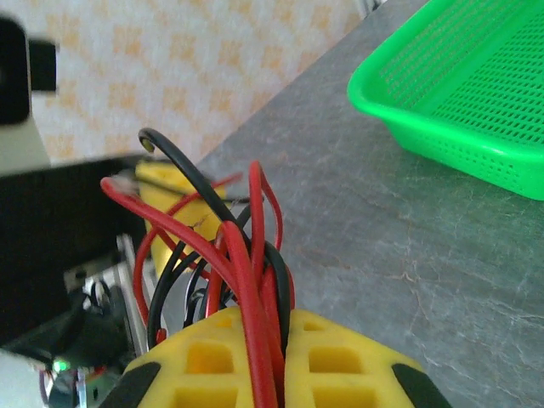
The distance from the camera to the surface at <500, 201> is 30.8 centimeters.
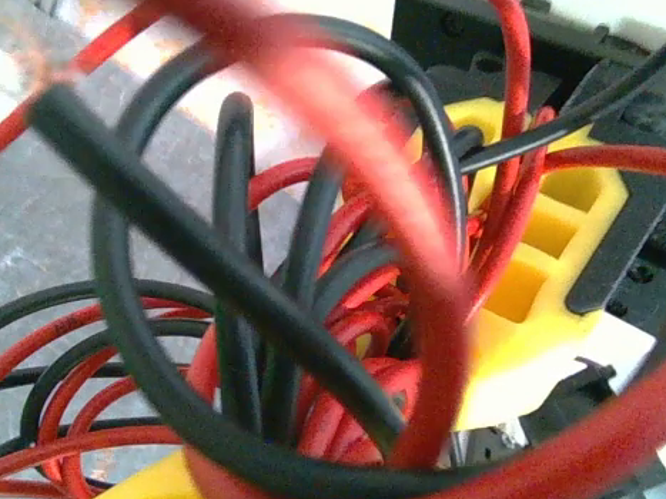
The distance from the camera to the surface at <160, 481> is 7.1 centimeters.
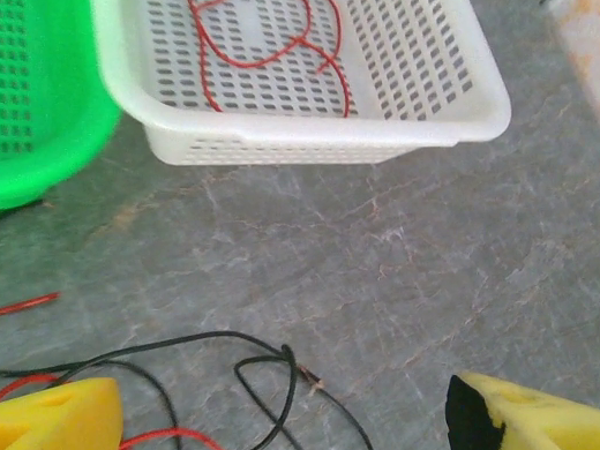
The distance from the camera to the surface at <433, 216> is 39.8 centimeters.
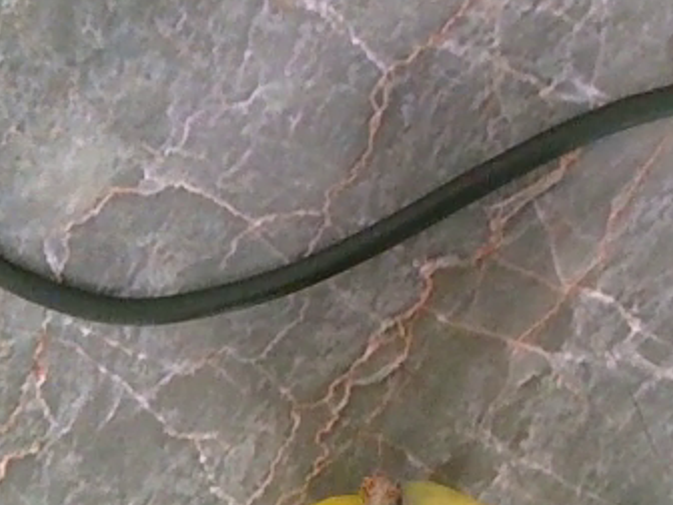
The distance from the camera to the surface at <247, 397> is 9.5 centimeters.
